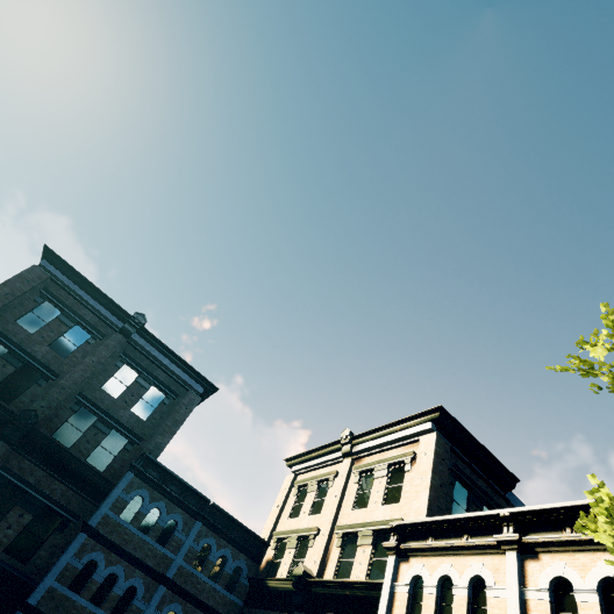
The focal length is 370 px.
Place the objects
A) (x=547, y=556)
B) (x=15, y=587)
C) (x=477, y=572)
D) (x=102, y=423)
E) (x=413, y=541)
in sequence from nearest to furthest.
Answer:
(x=547, y=556) < (x=477, y=572) < (x=413, y=541) < (x=15, y=587) < (x=102, y=423)

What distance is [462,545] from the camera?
10320 mm

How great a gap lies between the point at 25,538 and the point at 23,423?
175 inches

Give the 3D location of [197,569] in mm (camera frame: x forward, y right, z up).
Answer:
(16160, -5050, -12088)

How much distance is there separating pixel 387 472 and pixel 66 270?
1898 centimetres

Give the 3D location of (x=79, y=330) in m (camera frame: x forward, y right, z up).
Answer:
(18.82, -11.75, -1.31)

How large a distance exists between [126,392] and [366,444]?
41.3 feet

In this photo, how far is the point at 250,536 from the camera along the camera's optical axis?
59.6 feet

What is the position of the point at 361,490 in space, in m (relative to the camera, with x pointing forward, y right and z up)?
(16.93, 2.51, -8.63)

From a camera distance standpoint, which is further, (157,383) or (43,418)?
(157,383)

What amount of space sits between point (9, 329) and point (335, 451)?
17140mm

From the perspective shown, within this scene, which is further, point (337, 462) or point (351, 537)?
point (337, 462)

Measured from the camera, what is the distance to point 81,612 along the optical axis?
1304 centimetres

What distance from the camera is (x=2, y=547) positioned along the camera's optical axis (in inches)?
517

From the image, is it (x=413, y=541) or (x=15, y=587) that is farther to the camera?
(x=15, y=587)

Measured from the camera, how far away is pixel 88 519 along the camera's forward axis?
15.1 meters

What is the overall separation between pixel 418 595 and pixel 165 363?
52.0 feet

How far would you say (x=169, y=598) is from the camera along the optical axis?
14852 mm

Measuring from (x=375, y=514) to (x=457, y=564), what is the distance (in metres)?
5.16

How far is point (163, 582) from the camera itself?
14840 millimetres

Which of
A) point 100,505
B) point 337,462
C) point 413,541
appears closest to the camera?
point 413,541

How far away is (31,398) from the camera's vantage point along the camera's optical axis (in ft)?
52.4

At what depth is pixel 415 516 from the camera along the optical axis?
42.7ft
